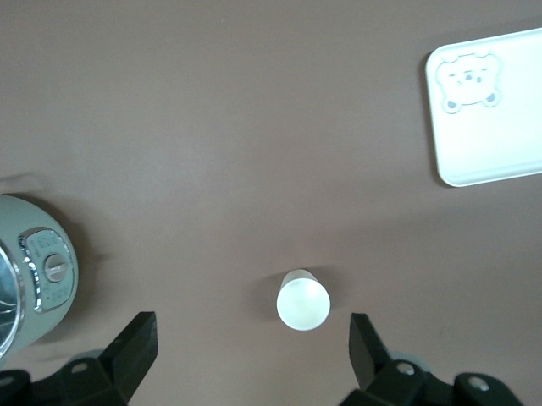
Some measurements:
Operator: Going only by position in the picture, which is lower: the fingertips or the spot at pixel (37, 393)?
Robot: the spot at pixel (37, 393)
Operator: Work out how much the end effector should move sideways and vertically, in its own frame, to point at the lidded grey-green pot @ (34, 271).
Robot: left by 31.4 cm, down by 4.9 cm
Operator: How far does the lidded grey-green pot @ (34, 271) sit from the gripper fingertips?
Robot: 41.8 cm
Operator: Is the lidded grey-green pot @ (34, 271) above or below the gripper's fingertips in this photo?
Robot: above
